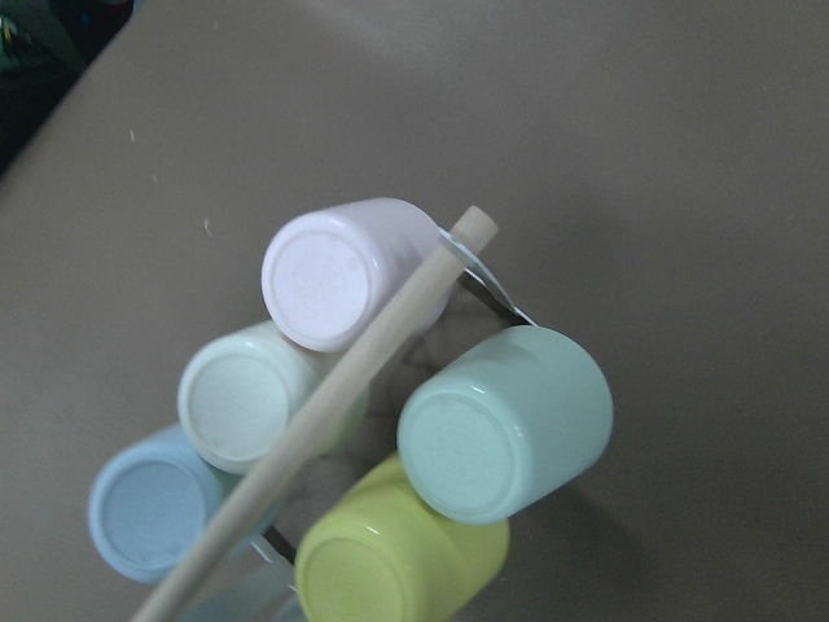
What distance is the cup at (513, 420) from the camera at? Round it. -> Close to 21 cm.
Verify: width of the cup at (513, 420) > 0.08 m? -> Nope.
